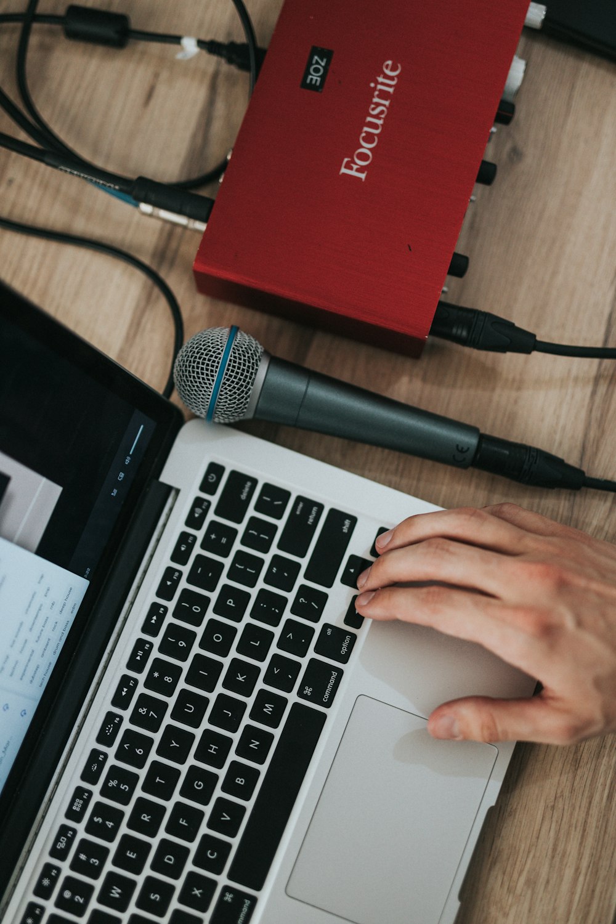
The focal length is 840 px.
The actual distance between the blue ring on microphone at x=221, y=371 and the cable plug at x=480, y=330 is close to 5.6 inches.
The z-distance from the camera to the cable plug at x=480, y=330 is 17.7 inches.
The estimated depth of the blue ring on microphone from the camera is 16.7 inches.
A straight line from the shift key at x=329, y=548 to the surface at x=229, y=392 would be 3.8 inches long.
